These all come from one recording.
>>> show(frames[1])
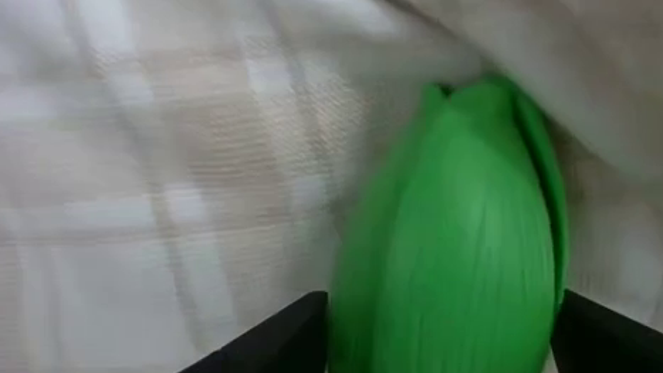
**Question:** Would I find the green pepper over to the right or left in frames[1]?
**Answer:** Right

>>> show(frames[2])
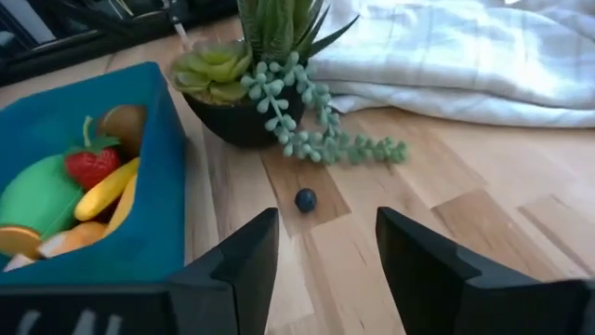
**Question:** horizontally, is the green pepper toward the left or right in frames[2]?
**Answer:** Left

